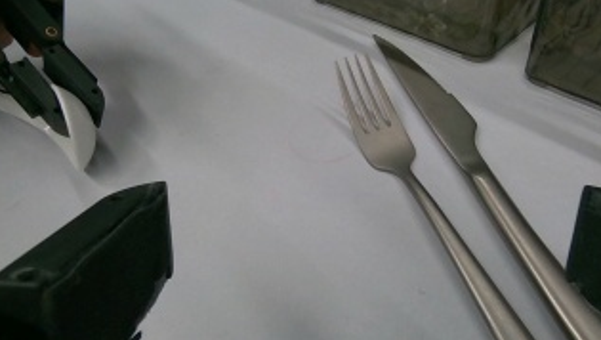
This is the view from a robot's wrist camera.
Operator: What's the length of the vector from point 113,237 to the steel fork @ 380,140? Report lengths in centimetres.
Robot: 14.9
Operator: What's the length of the vector from point 426,314 to point 331,218? Report lengths in centimetres.
Robot: 5.4
Operator: What's the length of the vector from point 29,128 to point 121,52? Report lengths in centimetres.
Robot: 8.5
Operator: What's the length of the vector from point 193,113 to point 16,142? Report lengths in centimetres.
Robot: 11.5
Operator: For this image, determine the depth of the steel fork @ 380,140. Report lengths in centimetres.
Robot: 19.6
Operator: In terms of distance to the camera, which is greater: point 426,314 or point 113,237?
Robot: point 426,314
Operator: depth from camera for point 331,218
Report lengths in centimetres.
Robot: 17.4
